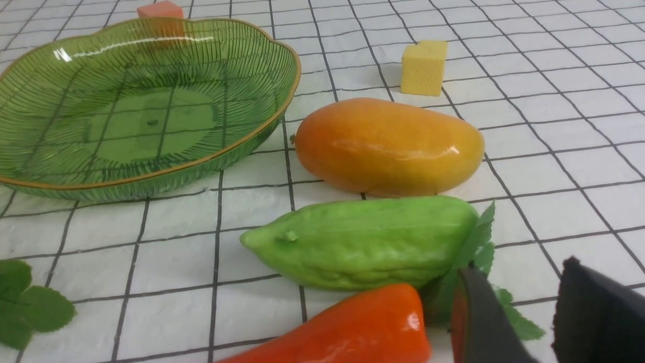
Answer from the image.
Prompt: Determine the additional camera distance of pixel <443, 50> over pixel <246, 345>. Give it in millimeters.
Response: 165 mm

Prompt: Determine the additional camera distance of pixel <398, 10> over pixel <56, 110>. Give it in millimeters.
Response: 154 mm

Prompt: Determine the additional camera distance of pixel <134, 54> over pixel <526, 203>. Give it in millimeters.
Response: 145 mm

